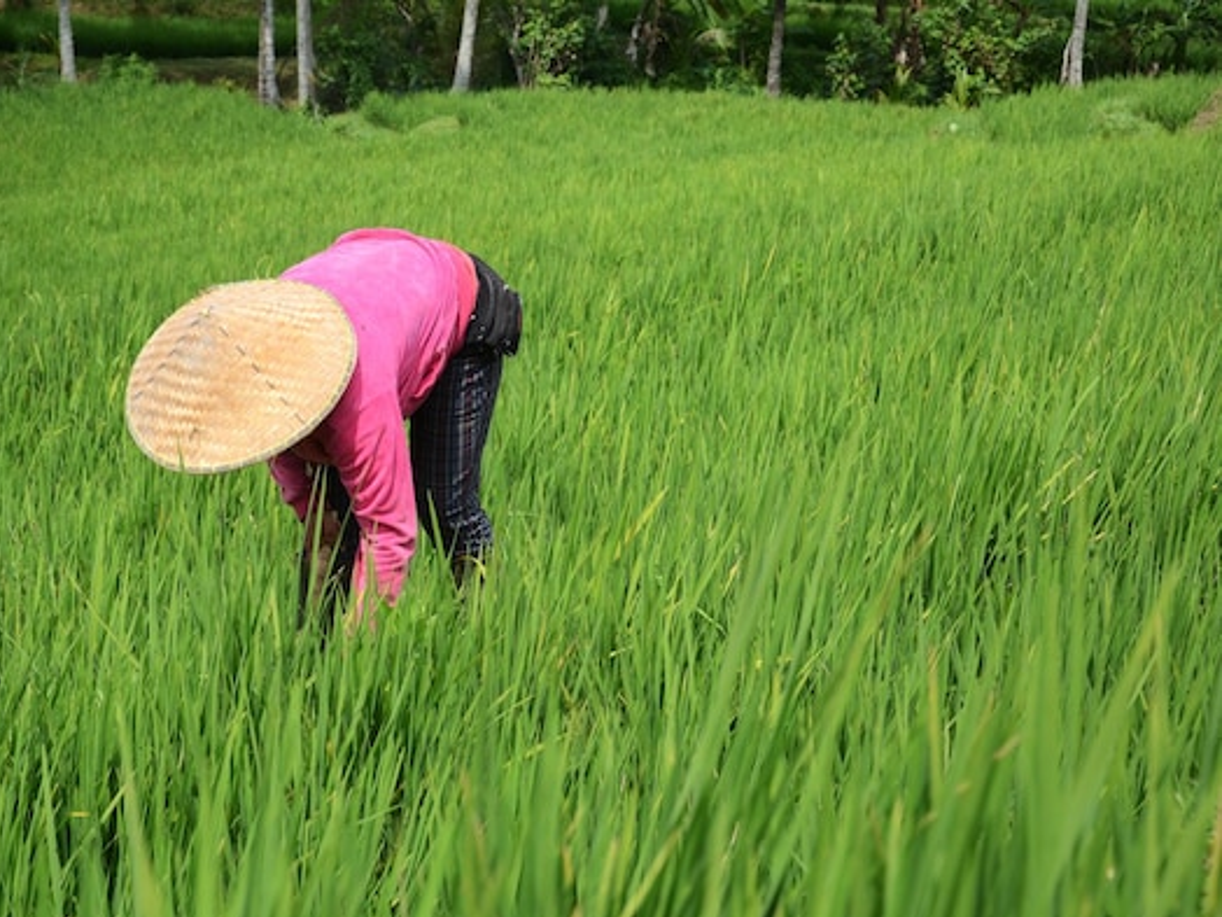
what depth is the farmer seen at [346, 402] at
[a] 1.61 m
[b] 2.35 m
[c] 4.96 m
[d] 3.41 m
d
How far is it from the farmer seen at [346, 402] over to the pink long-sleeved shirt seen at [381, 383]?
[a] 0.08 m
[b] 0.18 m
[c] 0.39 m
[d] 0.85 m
a
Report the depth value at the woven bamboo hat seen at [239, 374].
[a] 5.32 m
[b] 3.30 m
b
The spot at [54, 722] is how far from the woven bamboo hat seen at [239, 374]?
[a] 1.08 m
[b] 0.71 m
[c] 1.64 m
b
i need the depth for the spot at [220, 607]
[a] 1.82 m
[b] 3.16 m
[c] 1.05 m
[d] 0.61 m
b
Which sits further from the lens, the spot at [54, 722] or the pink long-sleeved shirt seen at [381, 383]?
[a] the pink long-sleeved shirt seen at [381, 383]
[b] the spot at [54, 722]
a
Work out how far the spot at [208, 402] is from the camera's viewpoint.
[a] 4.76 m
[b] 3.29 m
b
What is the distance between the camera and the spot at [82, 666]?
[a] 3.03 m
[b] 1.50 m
a
